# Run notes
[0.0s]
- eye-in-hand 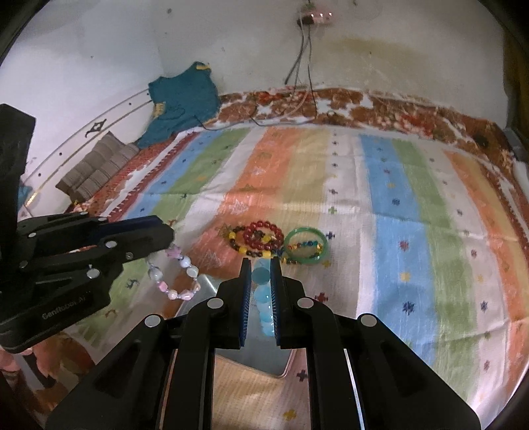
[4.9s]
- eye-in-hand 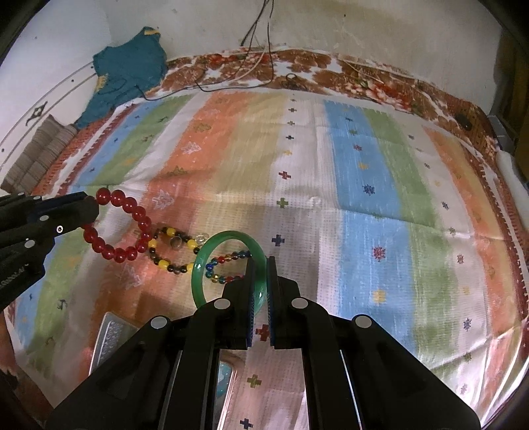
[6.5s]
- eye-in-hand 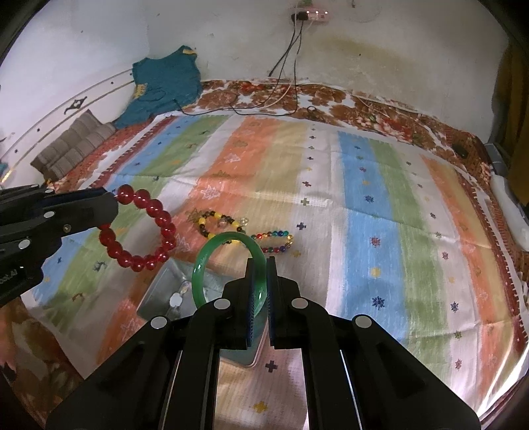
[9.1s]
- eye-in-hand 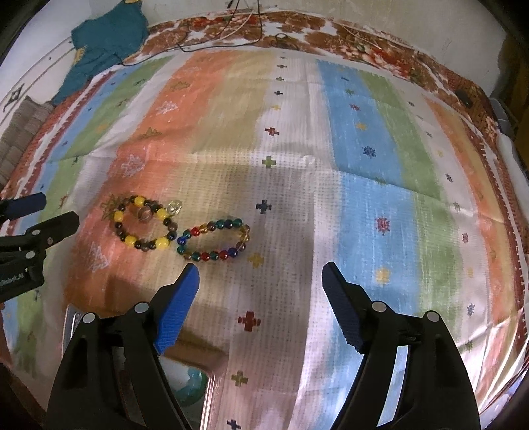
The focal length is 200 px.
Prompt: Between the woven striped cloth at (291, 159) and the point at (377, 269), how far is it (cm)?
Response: 15.9

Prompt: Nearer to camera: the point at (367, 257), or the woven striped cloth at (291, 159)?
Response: point at (367, 257)

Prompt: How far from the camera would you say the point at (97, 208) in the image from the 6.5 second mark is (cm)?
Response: 9.0

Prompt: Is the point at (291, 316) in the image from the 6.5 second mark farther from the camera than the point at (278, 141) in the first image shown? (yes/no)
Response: No

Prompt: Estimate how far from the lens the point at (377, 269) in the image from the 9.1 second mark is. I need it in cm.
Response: 18.7

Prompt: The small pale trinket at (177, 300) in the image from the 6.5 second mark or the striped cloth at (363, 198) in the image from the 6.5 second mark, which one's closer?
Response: small pale trinket

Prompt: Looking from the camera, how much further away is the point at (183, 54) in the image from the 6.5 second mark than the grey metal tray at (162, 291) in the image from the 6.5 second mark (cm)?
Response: 57.7

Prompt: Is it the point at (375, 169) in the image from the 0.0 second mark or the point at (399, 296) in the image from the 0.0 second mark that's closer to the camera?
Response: point at (399, 296) in the image from the 0.0 second mark

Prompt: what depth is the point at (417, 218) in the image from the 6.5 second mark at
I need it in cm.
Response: 36.2

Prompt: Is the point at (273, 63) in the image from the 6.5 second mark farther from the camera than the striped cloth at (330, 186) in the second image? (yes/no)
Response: Yes

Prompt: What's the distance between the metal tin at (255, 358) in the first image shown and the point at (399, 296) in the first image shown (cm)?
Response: 22.2

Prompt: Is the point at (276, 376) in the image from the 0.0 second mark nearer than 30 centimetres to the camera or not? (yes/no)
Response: Yes

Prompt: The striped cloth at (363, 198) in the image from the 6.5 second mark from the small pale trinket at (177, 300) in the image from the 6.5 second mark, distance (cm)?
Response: 39.5

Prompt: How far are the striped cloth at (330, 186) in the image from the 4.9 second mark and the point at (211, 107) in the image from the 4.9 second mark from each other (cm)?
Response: 36.7

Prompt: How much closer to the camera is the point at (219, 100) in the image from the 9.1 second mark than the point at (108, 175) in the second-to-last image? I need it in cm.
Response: 16.3

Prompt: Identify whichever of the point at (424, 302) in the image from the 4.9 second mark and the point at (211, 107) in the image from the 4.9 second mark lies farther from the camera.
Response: point at (211, 107) in the image from the 4.9 second mark

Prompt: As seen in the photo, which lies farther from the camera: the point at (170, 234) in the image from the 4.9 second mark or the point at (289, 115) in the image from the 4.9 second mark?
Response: point at (289, 115) in the image from the 4.9 second mark

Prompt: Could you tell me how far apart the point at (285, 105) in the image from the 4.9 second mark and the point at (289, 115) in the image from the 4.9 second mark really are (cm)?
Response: 4.9

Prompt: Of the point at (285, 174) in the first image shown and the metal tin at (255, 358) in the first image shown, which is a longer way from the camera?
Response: point at (285, 174) in the first image shown

